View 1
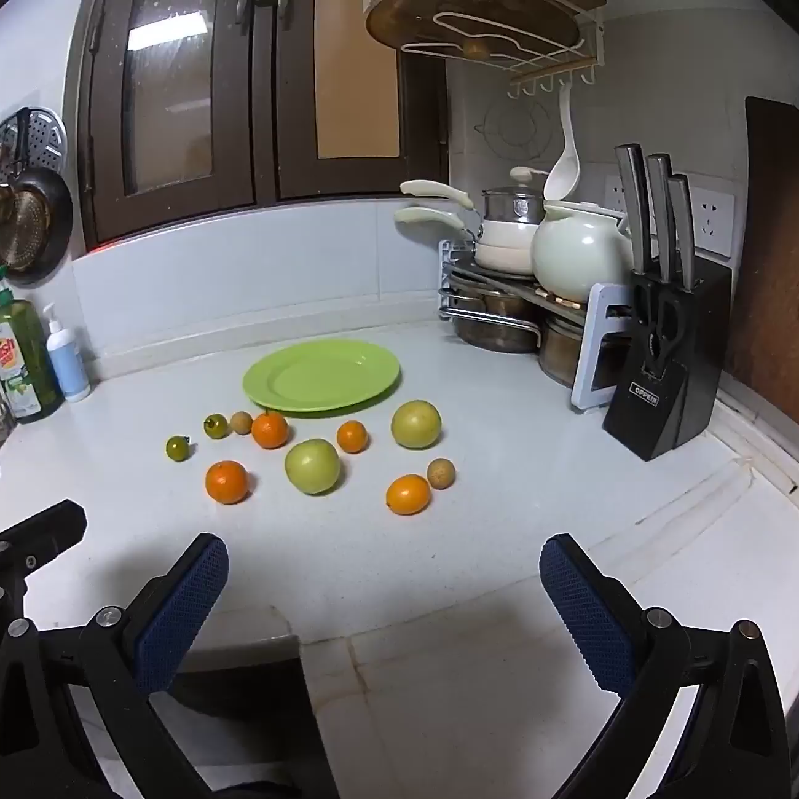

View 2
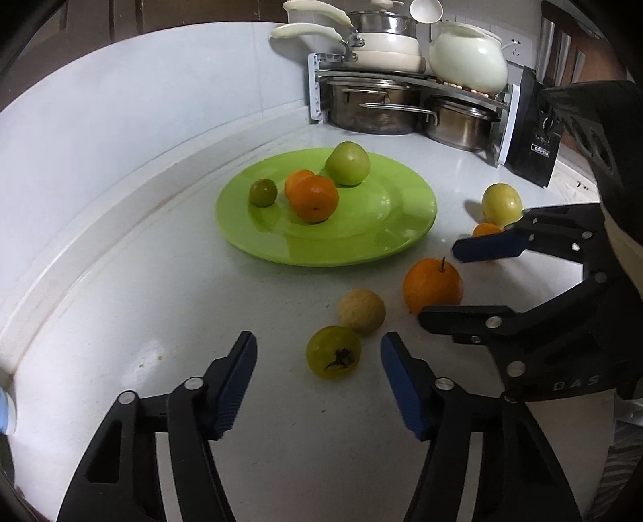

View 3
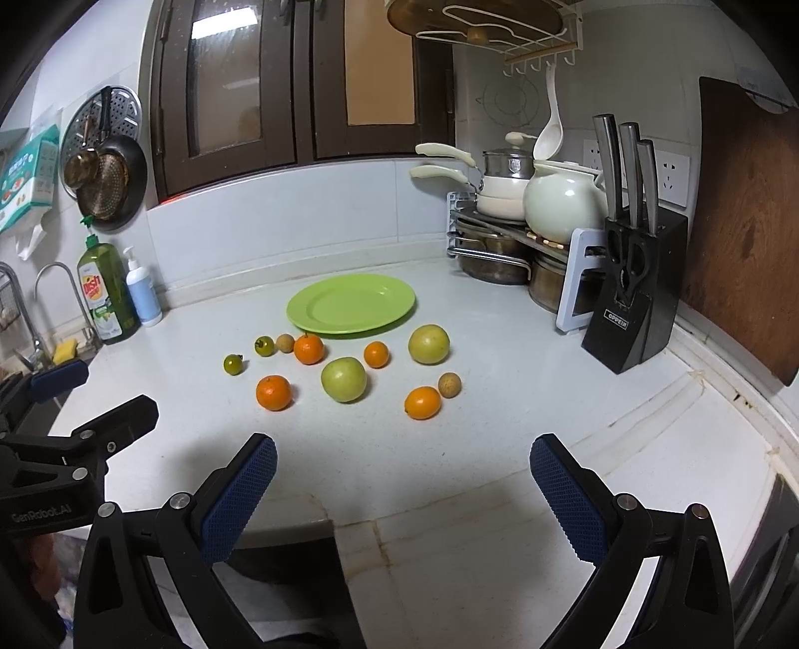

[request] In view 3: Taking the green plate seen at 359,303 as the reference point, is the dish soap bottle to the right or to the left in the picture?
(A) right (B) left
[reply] (B) left
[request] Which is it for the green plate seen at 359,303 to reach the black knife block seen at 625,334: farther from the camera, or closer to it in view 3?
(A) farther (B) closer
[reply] (B) closer
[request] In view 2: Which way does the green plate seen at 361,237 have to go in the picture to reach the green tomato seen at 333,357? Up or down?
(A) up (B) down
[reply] (B) down
